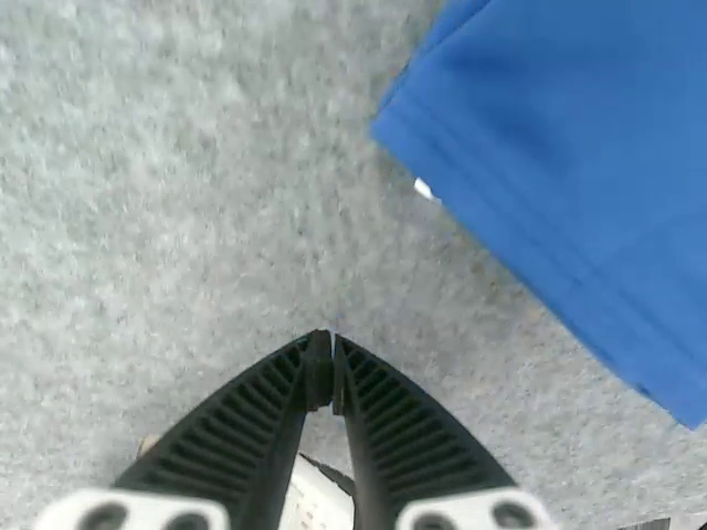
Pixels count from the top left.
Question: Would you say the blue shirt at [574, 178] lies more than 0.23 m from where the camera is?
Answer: no

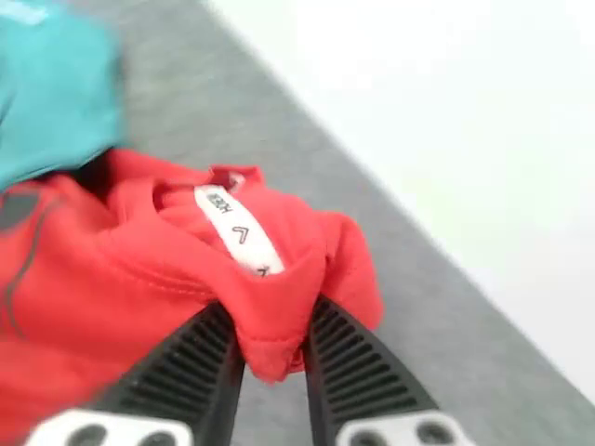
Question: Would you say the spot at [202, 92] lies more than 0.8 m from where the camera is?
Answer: no

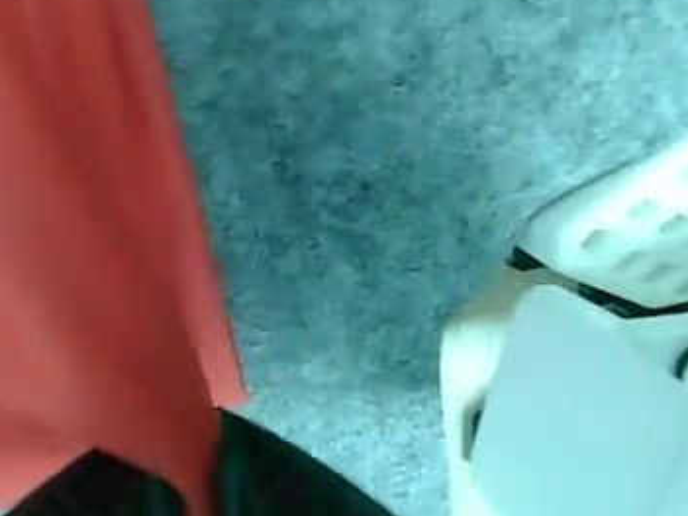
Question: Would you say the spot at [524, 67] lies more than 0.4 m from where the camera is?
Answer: no

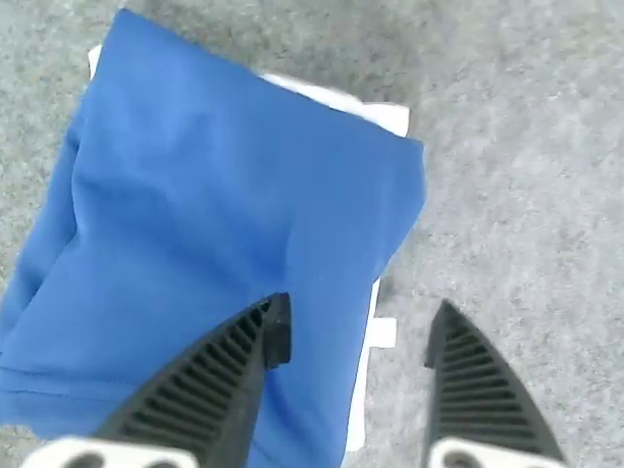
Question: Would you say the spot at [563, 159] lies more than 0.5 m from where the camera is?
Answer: no

